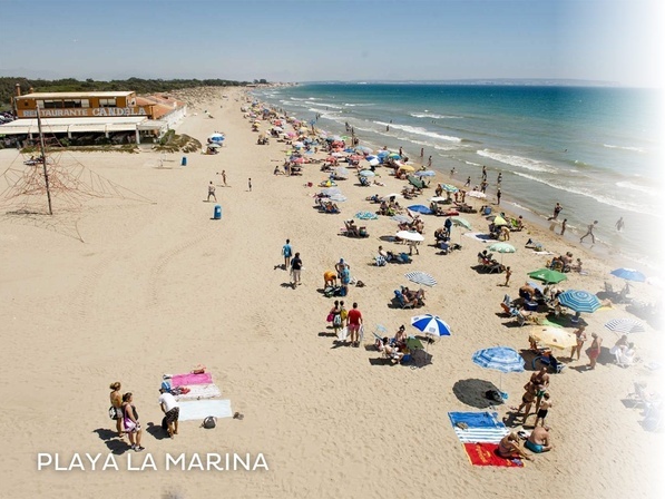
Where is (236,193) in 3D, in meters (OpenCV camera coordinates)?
(-5.57, -3.27, 26.90)

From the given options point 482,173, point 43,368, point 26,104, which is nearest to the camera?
point 43,368

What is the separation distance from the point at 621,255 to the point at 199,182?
22950 millimetres

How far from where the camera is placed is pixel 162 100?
58.8 meters

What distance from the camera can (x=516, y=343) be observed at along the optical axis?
1291cm

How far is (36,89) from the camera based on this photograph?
72008 mm

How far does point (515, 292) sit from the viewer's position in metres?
16.1

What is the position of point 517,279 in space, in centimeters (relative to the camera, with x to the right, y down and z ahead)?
(692, 110, 1731)

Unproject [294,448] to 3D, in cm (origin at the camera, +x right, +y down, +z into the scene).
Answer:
(-70, 369, 857)

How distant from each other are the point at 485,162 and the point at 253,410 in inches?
1454

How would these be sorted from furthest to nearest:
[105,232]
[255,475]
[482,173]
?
[482,173]
[105,232]
[255,475]

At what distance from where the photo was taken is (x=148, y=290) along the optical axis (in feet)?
47.7

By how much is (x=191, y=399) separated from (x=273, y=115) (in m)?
70.2

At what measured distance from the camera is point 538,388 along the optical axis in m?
9.61

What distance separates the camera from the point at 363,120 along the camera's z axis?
76.9 meters

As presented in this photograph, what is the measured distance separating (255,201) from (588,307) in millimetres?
17600

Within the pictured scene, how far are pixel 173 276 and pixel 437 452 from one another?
10492 mm

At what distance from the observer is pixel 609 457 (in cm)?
895

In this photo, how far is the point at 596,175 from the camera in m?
36.4

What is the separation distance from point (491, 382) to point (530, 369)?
1470 millimetres

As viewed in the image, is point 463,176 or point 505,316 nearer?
point 505,316

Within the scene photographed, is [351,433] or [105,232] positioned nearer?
[351,433]

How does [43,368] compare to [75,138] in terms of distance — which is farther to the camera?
[75,138]
